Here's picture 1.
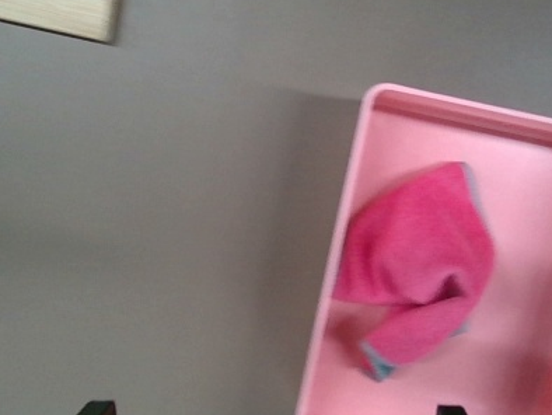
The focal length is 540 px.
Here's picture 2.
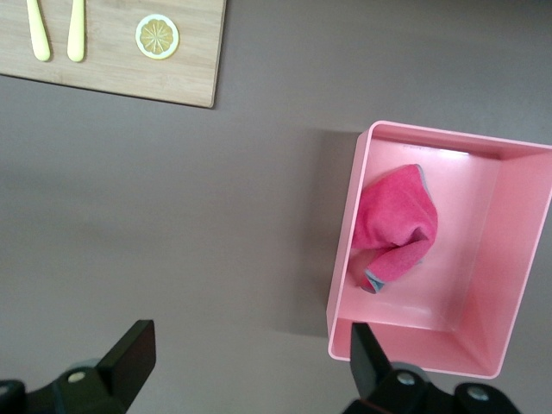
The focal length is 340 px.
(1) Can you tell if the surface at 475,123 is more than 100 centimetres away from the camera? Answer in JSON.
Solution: {"value": false}
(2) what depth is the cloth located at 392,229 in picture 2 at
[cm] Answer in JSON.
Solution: {"value_cm": 47.5}
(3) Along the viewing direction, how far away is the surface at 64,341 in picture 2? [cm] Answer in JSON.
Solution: {"value_cm": 56.6}
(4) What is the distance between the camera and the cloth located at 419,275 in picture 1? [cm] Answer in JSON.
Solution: {"value_cm": 43.2}
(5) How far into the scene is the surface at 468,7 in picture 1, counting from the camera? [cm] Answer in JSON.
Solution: {"value_cm": 44.5}
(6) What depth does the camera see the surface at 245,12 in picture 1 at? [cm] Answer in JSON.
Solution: {"value_cm": 45.7}
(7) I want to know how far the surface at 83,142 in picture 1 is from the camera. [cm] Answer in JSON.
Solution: {"value_cm": 48.3}
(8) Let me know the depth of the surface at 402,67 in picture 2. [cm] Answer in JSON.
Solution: {"value_cm": 48.4}
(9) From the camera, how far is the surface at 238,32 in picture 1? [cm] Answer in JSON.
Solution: {"value_cm": 46.0}
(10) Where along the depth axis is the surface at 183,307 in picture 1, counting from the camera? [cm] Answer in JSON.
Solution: {"value_cm": 50.5}
